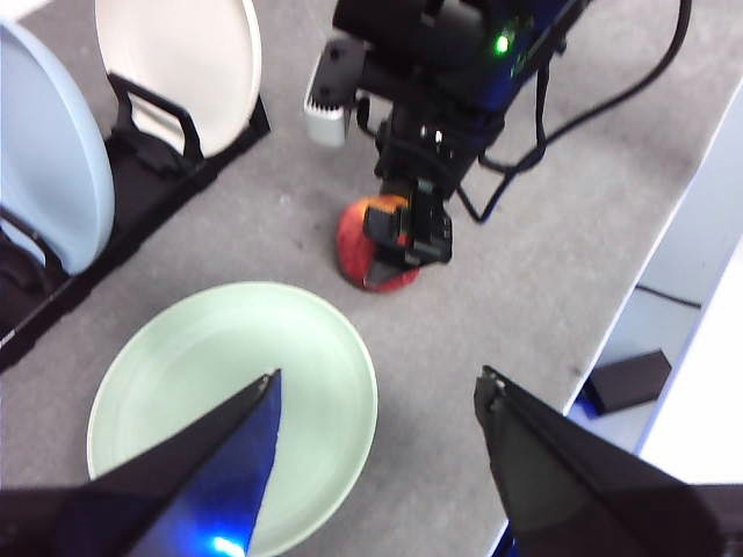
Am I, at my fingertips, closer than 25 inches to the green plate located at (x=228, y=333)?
Yes
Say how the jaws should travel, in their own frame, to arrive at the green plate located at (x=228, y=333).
Left: 4.8 inches, down: 4.6 inches, forward: 10.4 inches
